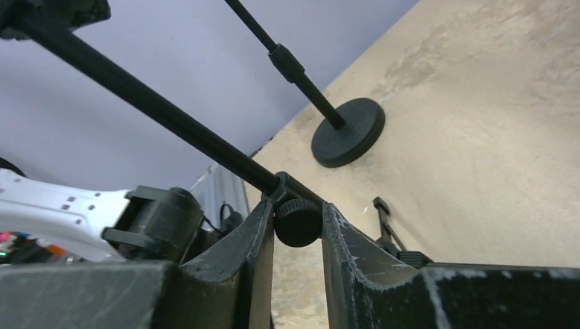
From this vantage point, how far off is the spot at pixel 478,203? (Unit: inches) Seen from the camera, the spot at pixel 478,203 lies at a depth of 10 inches.
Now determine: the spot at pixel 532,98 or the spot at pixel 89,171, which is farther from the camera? Given the spot at pixel 532,98 and the spot at pixel 89,171, the farther one from the lens is the spot at pixel 89,171.
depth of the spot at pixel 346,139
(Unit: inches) The spot at pixel 346,139 lies at roughly 16 inches from the camera.
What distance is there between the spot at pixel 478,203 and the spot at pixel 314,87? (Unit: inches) The distance from the spot at pixel 478,203 to the spot at pixel 314,87 is 9 inches.
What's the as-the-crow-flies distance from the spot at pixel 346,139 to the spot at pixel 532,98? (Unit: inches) The 3D distance between the spot at pixel 346,139 and the spot at pixel 532,98 comes to 8 inches.
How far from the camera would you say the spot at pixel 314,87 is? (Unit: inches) Seen from the camera, the spot at pixel 314,87 lies at a depth of 15 inches.
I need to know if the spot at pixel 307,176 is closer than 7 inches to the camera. no
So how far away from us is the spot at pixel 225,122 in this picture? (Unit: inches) Measured from the camera, the spot at pixel 225,122 is 25 inches away.
